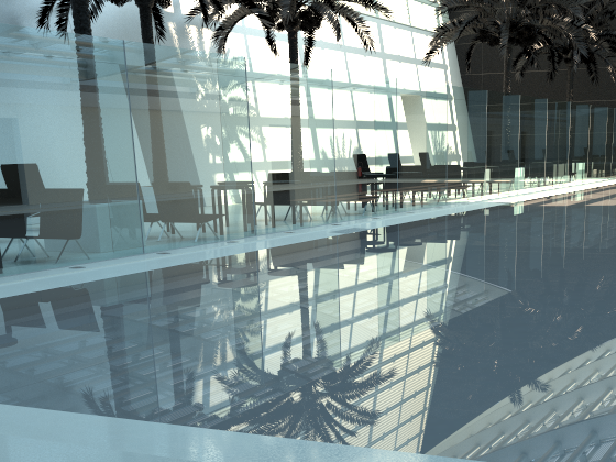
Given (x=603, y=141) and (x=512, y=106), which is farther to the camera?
(x=603, y=141)

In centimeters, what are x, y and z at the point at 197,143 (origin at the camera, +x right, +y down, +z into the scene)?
(-156, -118, 1460)

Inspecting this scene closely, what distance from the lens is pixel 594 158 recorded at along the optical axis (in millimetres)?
36559

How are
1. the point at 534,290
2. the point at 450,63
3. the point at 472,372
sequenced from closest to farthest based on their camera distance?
the point at 472,372 → the point at 534,290 → the point at 450,63

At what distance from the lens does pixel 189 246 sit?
14367mm

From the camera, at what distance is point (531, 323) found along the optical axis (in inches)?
297

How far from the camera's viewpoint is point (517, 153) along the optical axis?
92.3 feet

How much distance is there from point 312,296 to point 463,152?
15531 mm

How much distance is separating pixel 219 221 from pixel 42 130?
12.1 feet

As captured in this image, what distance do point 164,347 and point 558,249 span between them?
24.9ft

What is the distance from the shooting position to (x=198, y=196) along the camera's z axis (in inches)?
574

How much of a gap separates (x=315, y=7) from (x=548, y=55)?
1898 cm

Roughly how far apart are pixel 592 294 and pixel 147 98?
7.00 meters

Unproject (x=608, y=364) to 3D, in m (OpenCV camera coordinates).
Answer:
(1.91, 0.82, 5.99)

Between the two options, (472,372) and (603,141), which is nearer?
(472,372)

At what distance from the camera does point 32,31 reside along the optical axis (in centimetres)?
1188

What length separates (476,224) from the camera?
58.3ft

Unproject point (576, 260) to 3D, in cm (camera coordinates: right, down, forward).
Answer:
(328, 33, 1182)

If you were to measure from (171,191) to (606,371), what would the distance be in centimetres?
911

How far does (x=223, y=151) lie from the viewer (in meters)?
15.2

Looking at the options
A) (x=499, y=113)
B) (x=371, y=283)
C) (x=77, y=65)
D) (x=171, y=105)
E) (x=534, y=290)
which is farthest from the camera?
(x=499, y=113)

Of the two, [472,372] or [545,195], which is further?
[545,195]

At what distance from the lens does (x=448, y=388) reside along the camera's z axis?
550 cm
